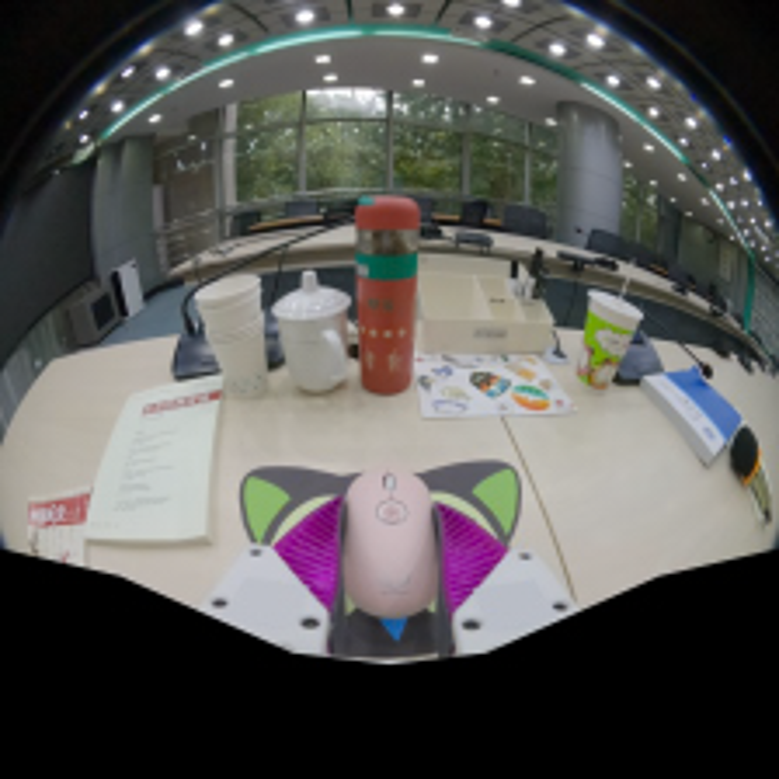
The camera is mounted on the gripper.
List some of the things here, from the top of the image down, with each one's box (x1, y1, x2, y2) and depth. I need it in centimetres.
- red thermos bottle: [355, 195, 421, 393]; 26.0 cm
- white lidded mug: [271, 271, 351, 393]; 29.6 cm
- beige storage box: [417, 271, 553, 355]; 46.2 cm
- white paper cup: [198, 289, 261, 334]; 28.6 cm
- white paper cup: [577, 292, 643, 390]; 31.1 cm
- white paper cup: [209, 323, 268, 400]; 32.8 cm
- sticker sheet: [414, 355, 574, 417]; 38.4 cm
- white paper booklet: [87, 376, 223, 543]; 22.2 cm
- pink computer mouse: [341, 466, 438, 619]; 12.0 cm

